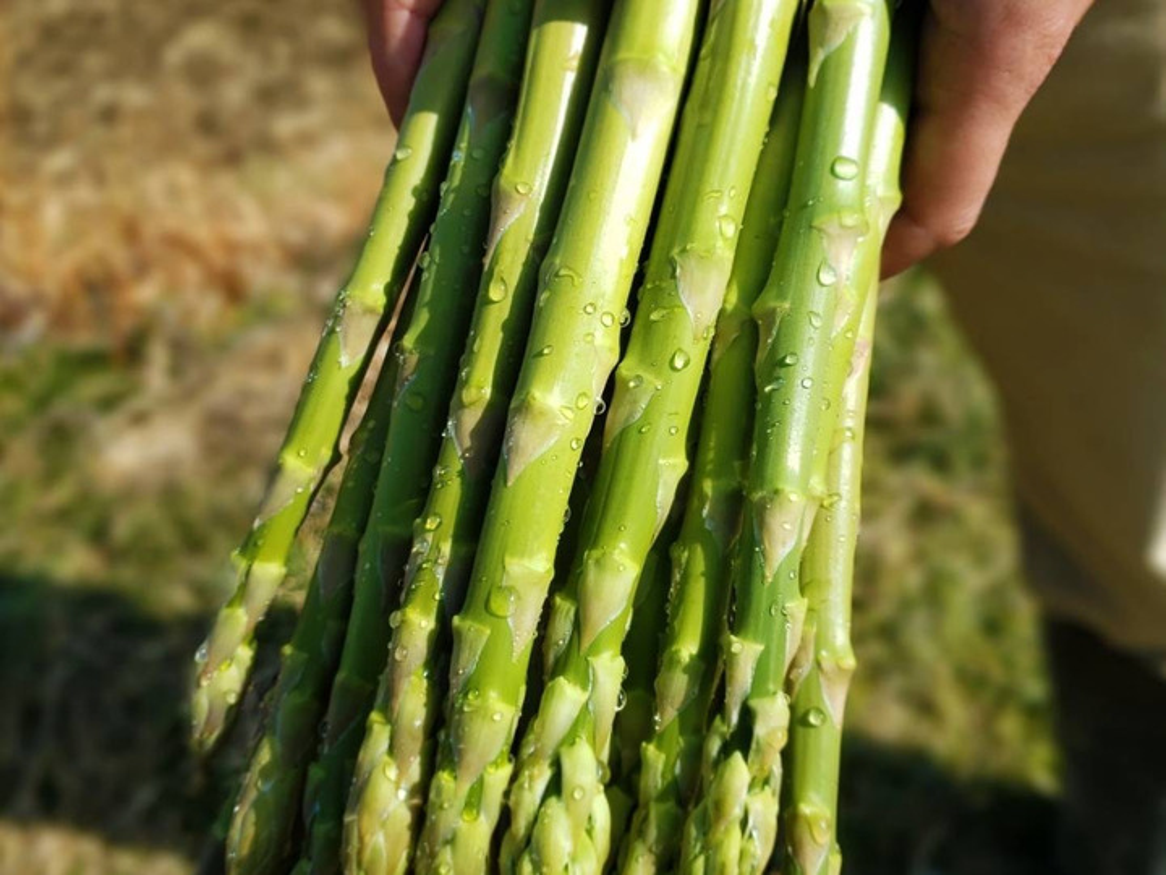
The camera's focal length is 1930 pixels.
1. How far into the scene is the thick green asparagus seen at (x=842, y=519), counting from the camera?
~39.3cm.
